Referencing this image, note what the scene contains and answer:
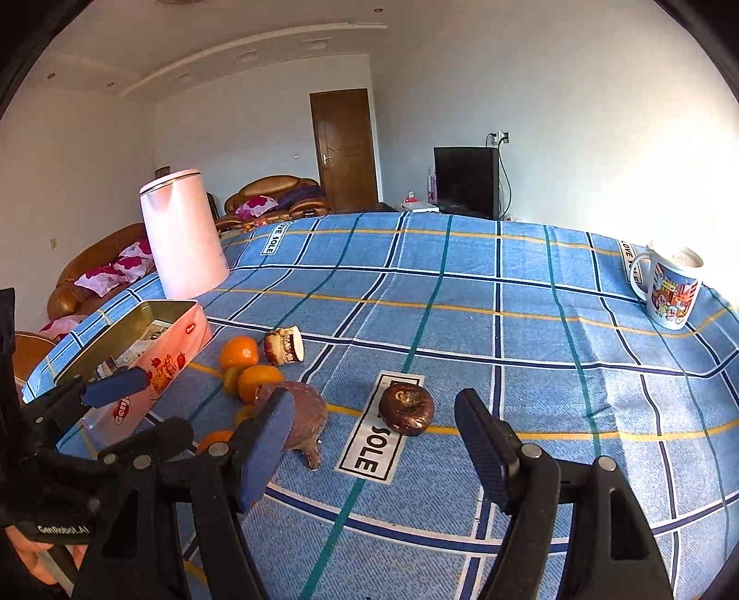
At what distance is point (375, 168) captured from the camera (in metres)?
4.045

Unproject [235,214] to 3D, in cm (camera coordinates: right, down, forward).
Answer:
(-176.1, -132.2, 316.8)

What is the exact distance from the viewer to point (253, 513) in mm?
131

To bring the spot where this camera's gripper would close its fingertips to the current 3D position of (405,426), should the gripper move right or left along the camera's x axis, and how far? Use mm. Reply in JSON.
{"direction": "right", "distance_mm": 20}

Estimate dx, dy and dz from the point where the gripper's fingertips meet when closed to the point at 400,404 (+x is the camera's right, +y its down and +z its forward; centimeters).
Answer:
(1.7, 1.9, 4.8)

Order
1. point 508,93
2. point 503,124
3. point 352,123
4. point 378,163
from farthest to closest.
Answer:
point 378,163, point 352,123, point 503,124, point 508,93

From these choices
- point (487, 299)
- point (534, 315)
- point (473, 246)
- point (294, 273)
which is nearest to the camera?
point (534, 315)

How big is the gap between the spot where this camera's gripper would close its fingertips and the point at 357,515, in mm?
76

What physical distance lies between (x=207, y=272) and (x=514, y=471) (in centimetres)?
49.7

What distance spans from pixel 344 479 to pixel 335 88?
4.717m

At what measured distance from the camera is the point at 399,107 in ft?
8.730

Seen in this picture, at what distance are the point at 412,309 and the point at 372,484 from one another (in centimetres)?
20.1

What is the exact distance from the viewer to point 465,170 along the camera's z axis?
62.05 inches

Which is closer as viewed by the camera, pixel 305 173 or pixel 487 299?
pixel 487 299

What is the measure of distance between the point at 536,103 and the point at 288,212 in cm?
279.8

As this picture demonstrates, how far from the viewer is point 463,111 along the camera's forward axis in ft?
5.201

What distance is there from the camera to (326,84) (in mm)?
3136

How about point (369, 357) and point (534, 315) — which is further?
point (534, 315)

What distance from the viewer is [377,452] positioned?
170 mm

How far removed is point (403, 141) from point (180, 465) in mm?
3505

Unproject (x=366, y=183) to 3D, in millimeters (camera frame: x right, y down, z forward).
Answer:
(-91, -2120, 4146)

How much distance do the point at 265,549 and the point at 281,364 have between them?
0.553 feet

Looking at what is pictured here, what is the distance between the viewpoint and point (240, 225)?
3.015m

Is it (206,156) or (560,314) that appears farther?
(206,156)

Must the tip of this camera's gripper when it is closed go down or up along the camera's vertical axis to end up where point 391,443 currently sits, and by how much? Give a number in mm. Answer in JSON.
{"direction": "down", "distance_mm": 47}

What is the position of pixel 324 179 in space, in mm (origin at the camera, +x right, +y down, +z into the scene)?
(-746, -2116, 3944)

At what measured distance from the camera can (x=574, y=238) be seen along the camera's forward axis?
34.0 cm
